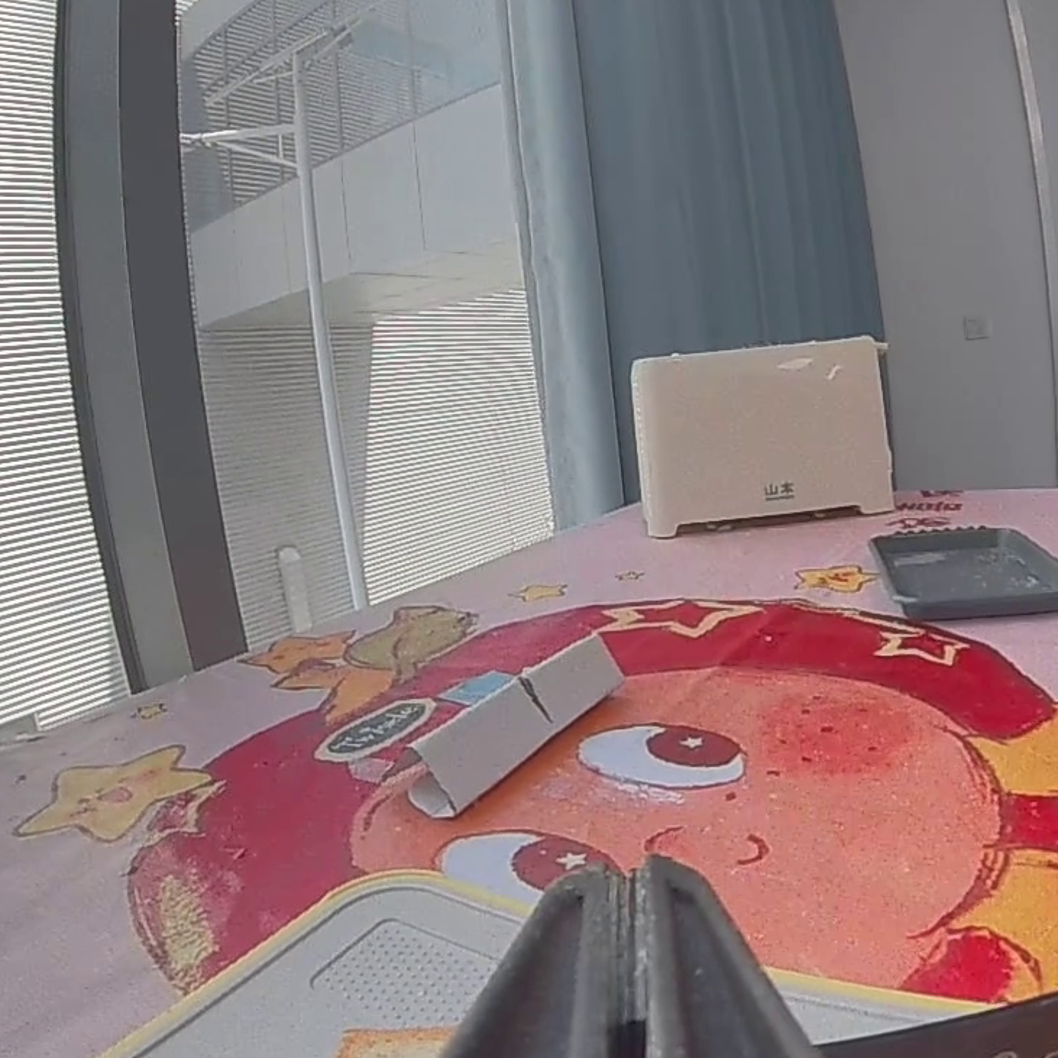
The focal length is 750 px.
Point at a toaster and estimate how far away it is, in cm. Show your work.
Pixel: (766, 432)
Edge pixels: (638, 449), (887, 425)
Apparent size = √((887 − 638)² + (449 − 425)²) = 250 px
Physical size ≈ 23.3 cm
Distance from the camera = focal length × physical size ÷ apparent size = 750 × 23.3 ÷ 250 = 69.9 cm
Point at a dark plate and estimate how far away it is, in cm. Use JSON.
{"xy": [979, 570], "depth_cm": 44.2}
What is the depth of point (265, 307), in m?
0.902
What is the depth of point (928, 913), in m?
0.169
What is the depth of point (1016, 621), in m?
0.360
